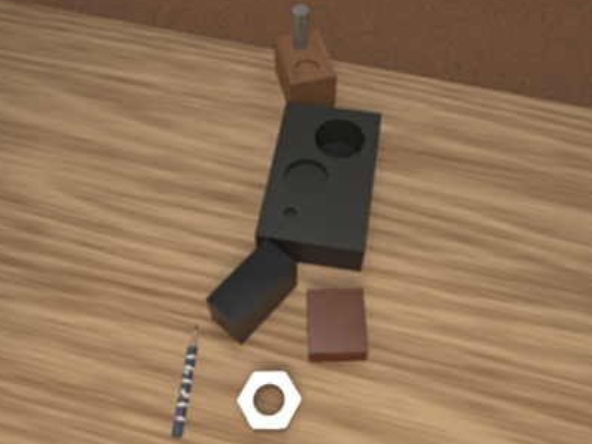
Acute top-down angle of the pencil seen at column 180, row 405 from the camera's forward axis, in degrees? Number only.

5

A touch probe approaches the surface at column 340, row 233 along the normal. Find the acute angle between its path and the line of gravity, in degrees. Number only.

0

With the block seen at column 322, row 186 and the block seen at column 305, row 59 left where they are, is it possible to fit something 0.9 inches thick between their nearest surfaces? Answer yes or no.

no

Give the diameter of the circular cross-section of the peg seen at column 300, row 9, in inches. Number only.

0.6

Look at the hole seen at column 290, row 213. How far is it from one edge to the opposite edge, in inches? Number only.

0.4

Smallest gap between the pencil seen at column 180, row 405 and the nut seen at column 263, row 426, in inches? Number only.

1.5

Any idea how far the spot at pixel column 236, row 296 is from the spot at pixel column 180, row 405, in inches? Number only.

3.5

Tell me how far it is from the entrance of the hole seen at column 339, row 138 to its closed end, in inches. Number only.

1.3

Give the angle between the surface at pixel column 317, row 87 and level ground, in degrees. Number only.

89

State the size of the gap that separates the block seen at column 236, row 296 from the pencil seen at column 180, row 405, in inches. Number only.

0.5

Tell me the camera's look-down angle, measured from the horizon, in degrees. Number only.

59

